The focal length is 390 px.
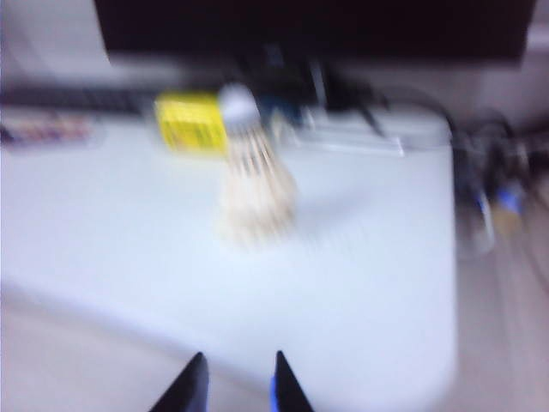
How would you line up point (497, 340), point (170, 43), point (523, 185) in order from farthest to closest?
point (170, 43) → point (523, 185) → point (497, 340)

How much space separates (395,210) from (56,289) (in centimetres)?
26.7

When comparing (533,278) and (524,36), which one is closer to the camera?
(533,278)

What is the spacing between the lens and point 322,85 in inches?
21.07

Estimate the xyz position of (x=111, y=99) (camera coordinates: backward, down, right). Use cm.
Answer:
(-59.8, -16.0, -25.5)

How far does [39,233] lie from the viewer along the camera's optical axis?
0.332 m

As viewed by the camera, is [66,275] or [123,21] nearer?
[66,275]

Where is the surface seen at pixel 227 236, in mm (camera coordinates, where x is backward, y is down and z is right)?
(-311, 25, -41)

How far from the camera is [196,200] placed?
37.0 centimetres

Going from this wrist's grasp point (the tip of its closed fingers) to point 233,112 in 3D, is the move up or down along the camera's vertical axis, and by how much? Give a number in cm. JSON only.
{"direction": "up", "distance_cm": 10.0}

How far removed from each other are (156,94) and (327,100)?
0.270 metres

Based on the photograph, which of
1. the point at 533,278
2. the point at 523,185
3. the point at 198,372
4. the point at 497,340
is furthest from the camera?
the point at 523,185

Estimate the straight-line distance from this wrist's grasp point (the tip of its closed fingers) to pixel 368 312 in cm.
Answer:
15.8

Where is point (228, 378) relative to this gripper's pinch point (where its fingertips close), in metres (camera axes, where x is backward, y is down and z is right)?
(-0.170, 0.081, -0.026)

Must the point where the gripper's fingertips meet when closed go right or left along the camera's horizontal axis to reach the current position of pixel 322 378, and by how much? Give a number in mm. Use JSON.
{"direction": "right", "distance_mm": 31}

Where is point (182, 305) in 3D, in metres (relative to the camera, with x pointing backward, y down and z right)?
(-0.250, 0.065, -0.062)

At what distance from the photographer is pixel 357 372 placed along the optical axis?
20.2 centimetres

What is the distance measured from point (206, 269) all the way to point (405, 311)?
13.7 cm

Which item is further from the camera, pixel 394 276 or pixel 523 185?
pixel 523 185

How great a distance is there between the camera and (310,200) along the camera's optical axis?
359 millimetres

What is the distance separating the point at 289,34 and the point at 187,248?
0.302m

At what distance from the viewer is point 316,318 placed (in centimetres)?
23.5

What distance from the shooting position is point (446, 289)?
25.0 centimetres

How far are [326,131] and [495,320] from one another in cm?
29.9

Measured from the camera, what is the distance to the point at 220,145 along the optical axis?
437mm

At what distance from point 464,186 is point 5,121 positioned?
0.658 metres

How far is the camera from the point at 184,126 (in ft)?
1.440
